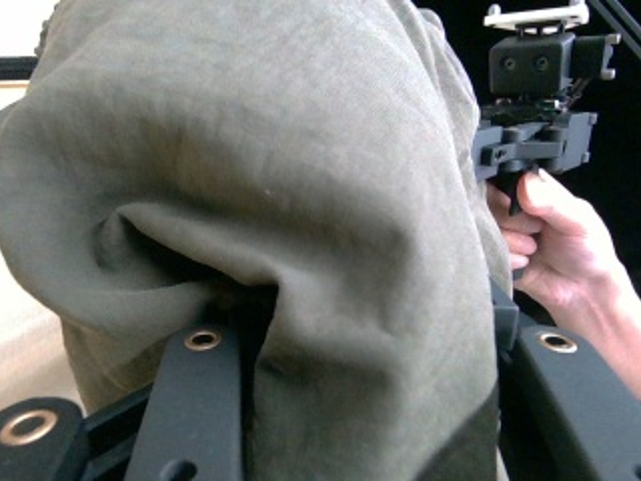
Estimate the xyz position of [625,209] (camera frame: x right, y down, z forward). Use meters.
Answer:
(0.812, -0.083, 1.158)

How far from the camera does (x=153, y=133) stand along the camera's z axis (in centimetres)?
7.2

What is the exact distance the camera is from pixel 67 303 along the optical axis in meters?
0.08

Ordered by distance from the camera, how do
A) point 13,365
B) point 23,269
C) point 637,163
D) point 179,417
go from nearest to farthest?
point 179,417
point 23,269
point 13,365
point 637,163

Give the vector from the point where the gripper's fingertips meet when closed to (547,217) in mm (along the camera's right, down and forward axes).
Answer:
(122, -21, 135)

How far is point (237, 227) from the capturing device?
0.07 m

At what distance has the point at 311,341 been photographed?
6.7 cm

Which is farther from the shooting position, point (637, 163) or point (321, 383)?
point (637, 163)

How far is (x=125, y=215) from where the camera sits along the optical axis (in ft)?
0.26

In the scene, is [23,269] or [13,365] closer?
[23,269]

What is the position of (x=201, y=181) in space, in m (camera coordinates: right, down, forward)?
(-0.020, -0.010, 0.073)

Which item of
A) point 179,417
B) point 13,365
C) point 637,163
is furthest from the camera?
point 637,163

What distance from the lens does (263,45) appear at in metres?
0.07

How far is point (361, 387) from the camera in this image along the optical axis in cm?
6.7

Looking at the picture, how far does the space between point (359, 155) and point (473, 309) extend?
30 mm

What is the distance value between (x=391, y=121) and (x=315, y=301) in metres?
0.03

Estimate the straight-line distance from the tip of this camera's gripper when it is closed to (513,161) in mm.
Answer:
143

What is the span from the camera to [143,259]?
0.08 meters

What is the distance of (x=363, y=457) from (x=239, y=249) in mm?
38

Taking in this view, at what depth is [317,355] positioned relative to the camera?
6.8 cm

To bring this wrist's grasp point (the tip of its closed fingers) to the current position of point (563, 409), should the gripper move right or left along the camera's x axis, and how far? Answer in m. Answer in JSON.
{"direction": "right", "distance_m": 0.023}

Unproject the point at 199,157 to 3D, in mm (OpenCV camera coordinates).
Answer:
(-20, -14, 71)

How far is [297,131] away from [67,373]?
14.3 cm

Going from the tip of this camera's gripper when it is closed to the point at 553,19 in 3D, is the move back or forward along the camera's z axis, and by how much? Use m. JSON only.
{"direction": "forward", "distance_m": 0.130}

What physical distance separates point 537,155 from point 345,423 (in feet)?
0.63

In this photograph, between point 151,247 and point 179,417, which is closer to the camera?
point 179,417

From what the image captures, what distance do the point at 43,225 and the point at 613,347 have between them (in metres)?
0.35
